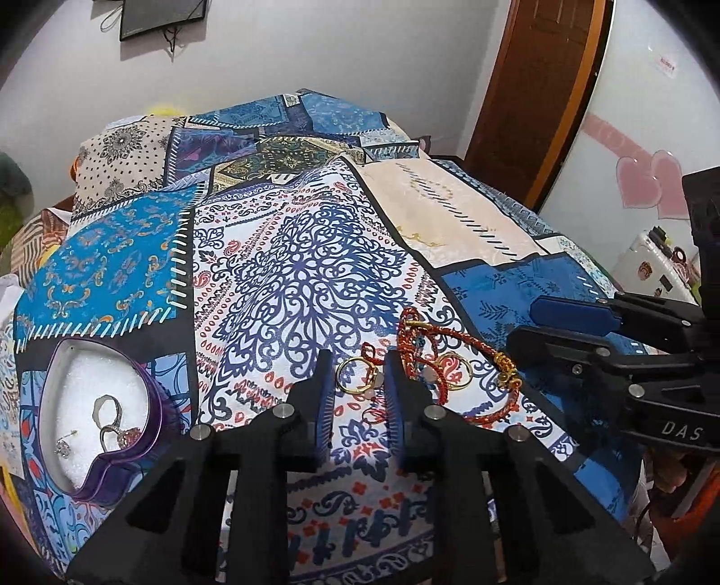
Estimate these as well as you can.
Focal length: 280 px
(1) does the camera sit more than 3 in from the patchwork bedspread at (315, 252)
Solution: yes
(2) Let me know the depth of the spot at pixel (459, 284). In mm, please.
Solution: 164
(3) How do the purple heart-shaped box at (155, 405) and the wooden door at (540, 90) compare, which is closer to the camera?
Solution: purple heart-shaped box
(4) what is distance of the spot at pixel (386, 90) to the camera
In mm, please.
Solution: 1343
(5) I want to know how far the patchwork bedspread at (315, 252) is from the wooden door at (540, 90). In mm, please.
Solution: 1935
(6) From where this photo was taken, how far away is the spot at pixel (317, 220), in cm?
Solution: 18.4
